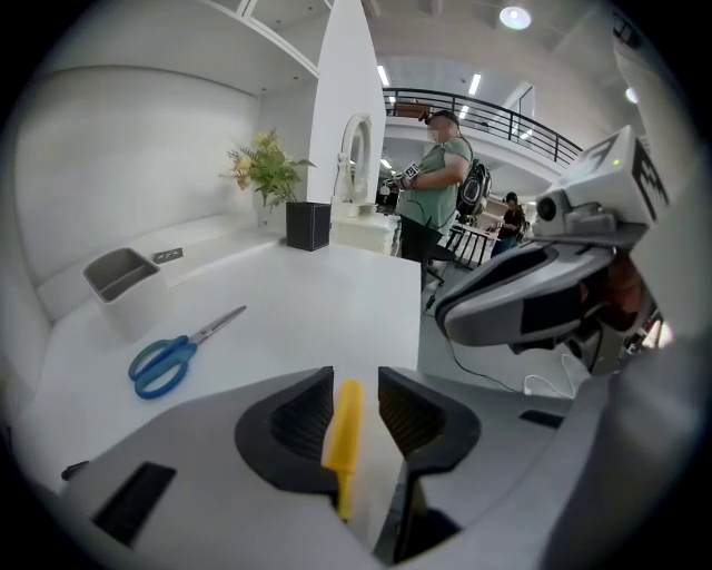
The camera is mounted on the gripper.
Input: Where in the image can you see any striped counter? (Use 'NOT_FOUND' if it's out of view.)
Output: NOT_FOUND
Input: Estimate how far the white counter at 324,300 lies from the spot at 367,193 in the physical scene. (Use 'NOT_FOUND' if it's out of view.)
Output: Around 1.726 metres.
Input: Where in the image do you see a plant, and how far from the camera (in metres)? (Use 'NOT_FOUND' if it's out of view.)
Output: 264,169, 0.288 metres
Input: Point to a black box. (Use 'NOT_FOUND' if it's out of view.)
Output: 309,224
